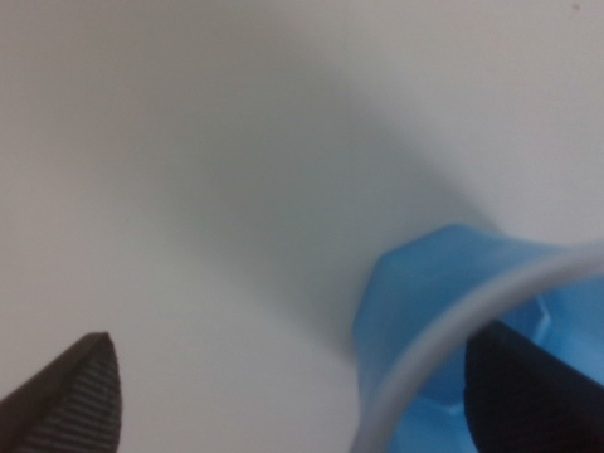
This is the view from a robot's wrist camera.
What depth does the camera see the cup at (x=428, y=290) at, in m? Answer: 0.142 metres
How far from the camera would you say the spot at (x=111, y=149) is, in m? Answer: 0.137 metres
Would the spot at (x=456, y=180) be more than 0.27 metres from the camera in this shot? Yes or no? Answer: No
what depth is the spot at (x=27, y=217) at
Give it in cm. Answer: 13.8 centimetres
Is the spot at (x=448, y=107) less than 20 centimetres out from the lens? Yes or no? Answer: Yes
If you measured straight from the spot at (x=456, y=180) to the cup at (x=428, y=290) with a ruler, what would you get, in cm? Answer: 2.8 centimetres
